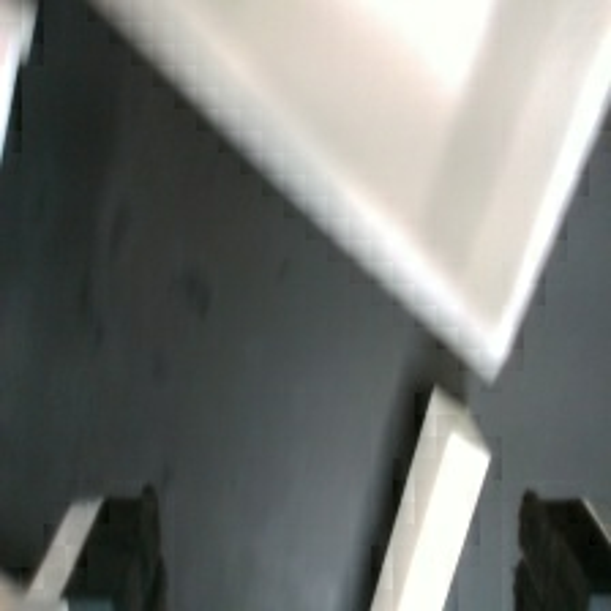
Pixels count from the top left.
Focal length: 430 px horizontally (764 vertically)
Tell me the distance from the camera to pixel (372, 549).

9.7 inches

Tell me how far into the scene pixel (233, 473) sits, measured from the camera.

9.4 inches

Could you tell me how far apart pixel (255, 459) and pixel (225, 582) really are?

1.9 inches

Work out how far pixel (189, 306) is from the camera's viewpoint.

8.8 inches

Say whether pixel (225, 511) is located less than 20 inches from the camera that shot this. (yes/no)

yes

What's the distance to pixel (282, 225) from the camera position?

8.6 inches

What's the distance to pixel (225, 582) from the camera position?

9.8 inches

